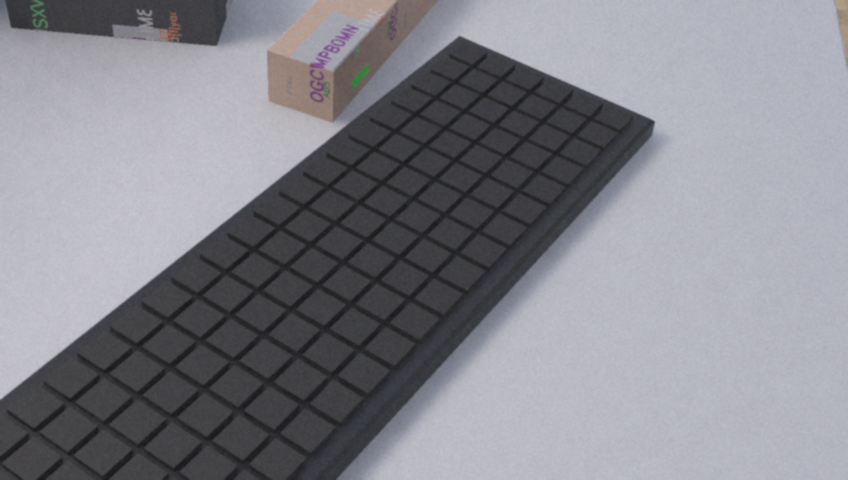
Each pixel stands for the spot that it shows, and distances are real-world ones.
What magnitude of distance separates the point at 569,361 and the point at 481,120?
16.1cm

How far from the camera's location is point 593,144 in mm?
628

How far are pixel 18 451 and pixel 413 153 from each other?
0.25m

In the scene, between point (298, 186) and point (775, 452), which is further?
point (298, 186)

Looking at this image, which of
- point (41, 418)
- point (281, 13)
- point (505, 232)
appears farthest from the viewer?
point (281, 13)

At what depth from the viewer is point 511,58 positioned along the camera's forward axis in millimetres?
684

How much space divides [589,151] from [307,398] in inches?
8.59

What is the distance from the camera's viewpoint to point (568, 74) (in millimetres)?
700

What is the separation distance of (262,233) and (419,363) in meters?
0.10

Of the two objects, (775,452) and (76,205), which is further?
(76,205)

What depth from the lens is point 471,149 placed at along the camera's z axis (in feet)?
2.02

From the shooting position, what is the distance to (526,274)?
0.58 meters

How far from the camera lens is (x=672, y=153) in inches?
25.66

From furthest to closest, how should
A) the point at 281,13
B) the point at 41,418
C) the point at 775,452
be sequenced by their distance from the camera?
the point at 281,13 > the point at 775,452 > the point at 41,418

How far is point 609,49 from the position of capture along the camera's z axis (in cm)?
72.2

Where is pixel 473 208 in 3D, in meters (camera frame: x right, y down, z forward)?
(0.024, -0.016, 0.583)

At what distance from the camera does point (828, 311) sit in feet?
1.87

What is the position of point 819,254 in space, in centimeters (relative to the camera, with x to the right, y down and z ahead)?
(20.0, 0.7, 60.0)

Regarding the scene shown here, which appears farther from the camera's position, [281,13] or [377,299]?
[281,13]

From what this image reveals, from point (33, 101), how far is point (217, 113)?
10.1 cm

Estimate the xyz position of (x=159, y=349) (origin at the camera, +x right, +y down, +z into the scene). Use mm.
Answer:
(-113, 47, 505)

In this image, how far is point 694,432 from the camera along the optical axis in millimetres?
512

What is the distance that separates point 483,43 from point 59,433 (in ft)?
1.20
